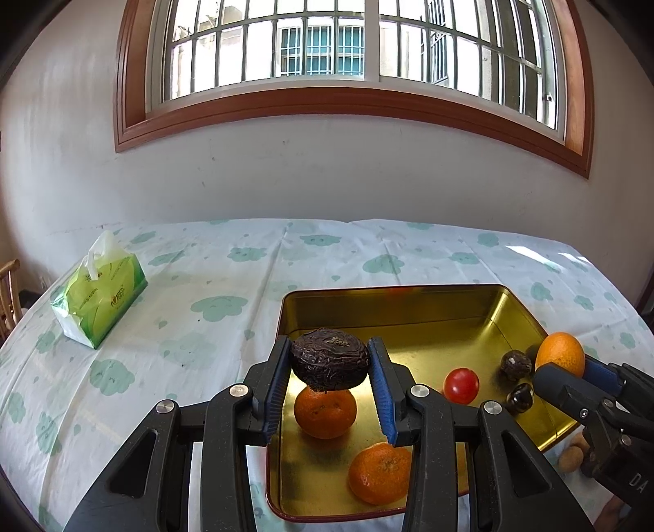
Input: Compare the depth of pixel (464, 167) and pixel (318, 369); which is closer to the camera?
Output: pixel (318, 369)
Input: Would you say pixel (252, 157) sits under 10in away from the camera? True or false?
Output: false
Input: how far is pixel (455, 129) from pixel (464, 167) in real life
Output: ~3.8in
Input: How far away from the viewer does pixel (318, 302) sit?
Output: ~8.7in
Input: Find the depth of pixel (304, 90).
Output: ~17.4in
